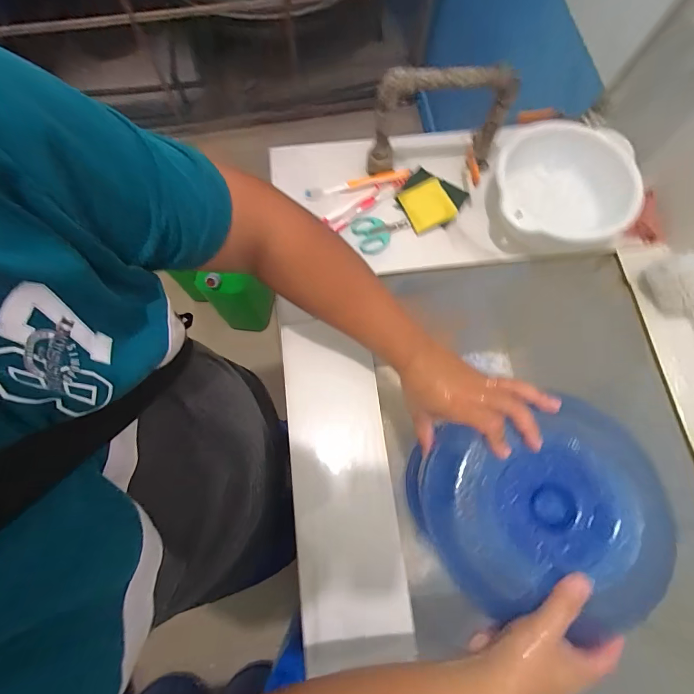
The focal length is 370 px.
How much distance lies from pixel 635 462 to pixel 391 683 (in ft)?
1.056

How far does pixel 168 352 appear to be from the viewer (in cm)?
28.9

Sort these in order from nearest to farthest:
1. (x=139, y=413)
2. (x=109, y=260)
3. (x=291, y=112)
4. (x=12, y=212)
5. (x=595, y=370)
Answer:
(x=12, y=212) < (x=109, y=260) < (x=139, y=413) < (x=595, y=370) < (x=291, y=112)

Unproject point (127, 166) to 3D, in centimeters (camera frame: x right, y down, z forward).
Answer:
(-14.1, -11.6, 23.7)

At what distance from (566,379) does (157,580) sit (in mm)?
589

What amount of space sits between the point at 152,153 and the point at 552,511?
1.566 feet

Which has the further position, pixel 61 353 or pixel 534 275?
pixel 534 275

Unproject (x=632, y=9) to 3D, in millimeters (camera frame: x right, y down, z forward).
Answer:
(570, -674, 736)

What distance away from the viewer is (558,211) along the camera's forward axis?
595 mm

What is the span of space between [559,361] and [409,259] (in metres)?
0.287

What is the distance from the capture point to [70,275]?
0.211 meters

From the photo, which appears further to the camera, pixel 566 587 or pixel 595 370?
pixel 595 370

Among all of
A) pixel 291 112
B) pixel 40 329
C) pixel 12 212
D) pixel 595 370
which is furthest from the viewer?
pixel 291 112

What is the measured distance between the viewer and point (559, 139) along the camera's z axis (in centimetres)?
55.4

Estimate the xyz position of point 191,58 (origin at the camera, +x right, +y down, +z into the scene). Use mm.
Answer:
(-667, -1233, 1575)

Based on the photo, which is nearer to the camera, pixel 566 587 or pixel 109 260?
pixel 109 260

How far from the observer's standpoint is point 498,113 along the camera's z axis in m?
0.534

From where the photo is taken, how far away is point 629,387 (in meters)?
0.555

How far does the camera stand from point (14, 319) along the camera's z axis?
189mm

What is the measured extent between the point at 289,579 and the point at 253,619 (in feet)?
0.456

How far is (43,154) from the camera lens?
19.3cm

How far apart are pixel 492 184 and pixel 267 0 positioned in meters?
1.360

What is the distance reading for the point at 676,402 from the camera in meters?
0.538
